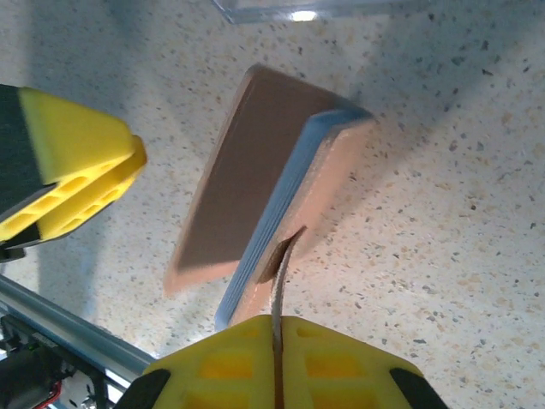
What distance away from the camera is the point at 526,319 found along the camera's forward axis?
0.141 meters

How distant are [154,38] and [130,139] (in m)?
0.105

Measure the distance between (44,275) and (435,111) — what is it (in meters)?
0.405

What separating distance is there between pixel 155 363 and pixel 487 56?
0.505 feet

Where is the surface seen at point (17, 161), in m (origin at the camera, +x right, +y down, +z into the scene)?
(-0.086, -0.014, 0.112)

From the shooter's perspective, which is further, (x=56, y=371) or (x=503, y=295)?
(x=56, y=371)

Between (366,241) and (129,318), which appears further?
(129,318)

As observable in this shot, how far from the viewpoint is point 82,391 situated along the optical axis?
354mm

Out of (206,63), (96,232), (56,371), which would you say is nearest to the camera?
(206,63)

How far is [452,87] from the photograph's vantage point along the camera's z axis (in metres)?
0.138

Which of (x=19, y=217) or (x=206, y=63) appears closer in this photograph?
(x=19, y=217)

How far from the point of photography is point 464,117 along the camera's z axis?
0.138 metres

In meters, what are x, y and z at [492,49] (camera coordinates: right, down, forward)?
(0.085, -0.060, 0.129)

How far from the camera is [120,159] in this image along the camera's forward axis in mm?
139

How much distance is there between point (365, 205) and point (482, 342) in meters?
0.082

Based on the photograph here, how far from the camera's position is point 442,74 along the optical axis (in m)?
0.139

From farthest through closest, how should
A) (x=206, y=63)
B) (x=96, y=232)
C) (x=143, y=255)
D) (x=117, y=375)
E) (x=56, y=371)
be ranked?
(x=56, y=371) → (x=117, y=375) → (x=96, y=232) → (x=143, y=255) → (x=206, y=63)

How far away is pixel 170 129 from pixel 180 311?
136mm

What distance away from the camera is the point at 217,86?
19.8 centimetres

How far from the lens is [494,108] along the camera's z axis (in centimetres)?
13.2

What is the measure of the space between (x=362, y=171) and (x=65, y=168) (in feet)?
0.414

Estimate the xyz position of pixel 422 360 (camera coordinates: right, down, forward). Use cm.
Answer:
(7.6, 7.9, 16.7)

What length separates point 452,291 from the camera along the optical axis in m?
0.154
